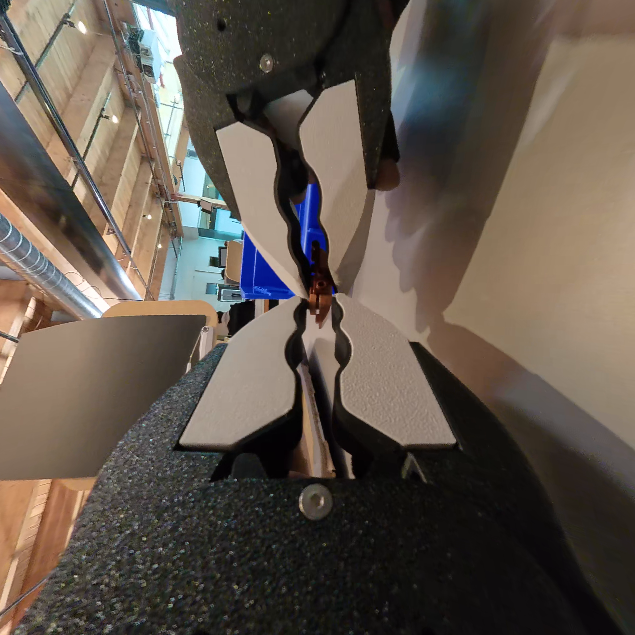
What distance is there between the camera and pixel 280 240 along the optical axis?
0.14 m

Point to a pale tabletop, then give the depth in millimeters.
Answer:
(519,205), 111 millimeters

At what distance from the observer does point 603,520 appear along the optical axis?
0.260 ft

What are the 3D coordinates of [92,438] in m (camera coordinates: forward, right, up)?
(0.473, -0.390, -0.211)

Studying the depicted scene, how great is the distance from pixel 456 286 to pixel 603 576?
11.2 centimetres

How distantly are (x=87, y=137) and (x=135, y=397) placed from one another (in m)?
5.50

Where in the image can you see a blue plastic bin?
(262, 271)

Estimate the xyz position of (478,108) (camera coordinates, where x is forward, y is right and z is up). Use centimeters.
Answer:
(13.5, 8.1, 10.4)

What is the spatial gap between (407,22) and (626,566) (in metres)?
0.32

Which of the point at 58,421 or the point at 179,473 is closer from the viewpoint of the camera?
the point at 179,473

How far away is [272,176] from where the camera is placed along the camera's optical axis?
0.13 m

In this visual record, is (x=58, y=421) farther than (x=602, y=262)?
Yes

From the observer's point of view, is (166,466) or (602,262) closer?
(166,466)

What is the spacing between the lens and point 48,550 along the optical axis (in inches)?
142.10

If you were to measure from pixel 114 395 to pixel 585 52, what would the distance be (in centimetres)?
66.3

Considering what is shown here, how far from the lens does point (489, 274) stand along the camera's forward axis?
0.12 metres

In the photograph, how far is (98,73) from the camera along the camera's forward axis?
4.21 meters

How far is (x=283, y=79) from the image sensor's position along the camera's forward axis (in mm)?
114

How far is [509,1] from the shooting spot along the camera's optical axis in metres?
0.12
